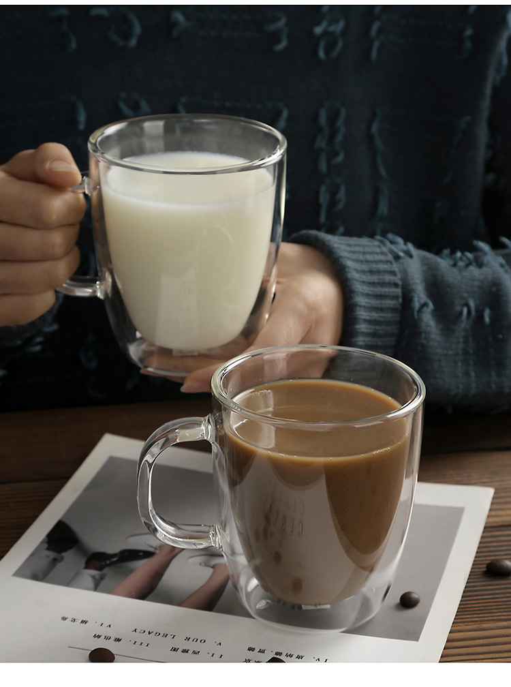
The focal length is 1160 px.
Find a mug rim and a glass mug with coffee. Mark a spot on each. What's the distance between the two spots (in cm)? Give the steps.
Mug rim: pixel (316, 424), depth ≈ 43.6 cm
Glass mug with coffee: pixel (304, 480), depth ≈ 44.5 cm
Difference in the image plane ≈ 2.3 cm
Depth difference = 44.5 − 43.6 = 0.9 cm
Straight-line distance = √(difference in the image plane² + depth difference²) = √(2.3² + 0.9²) = 2.5 cm
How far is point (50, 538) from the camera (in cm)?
51.8
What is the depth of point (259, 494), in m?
0.46
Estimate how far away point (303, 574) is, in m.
0.46
